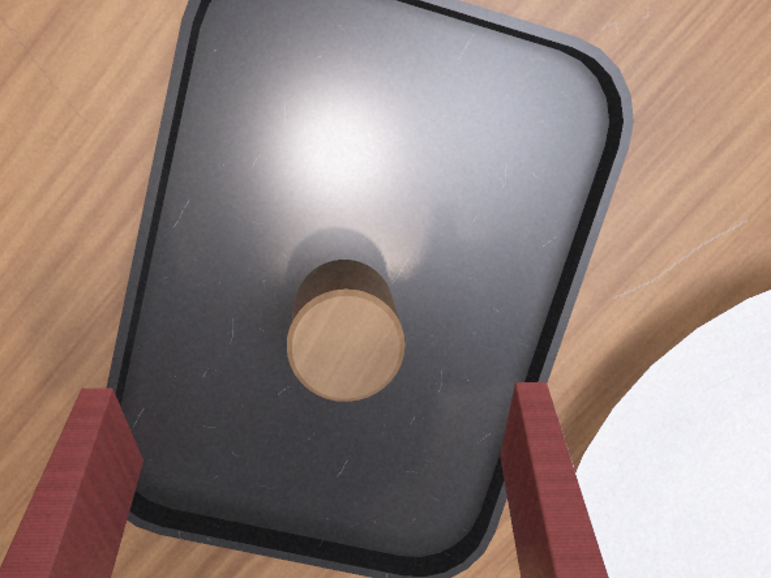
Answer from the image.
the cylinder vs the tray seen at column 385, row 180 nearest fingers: The cylinder.
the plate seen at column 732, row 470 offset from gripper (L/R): 12.3 centimetres to the right.
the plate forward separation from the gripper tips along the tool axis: 4.2 centimetres.
